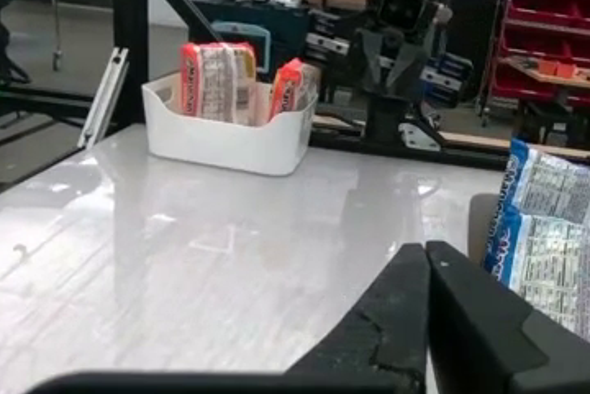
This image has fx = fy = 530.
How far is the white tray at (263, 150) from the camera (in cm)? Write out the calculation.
True size ≈ 18.9 cm
Edges: (145, 110), (308, 141)
Apparent size = √((308 - 145)² + (141 - 110)²) = 166 px
Distance from the camera = focal length × true size / apparent size = 530 × 18.9 / 166 = 60.3 cm
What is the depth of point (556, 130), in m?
2.94
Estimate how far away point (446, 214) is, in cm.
59.4
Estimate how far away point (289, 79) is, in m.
0.60
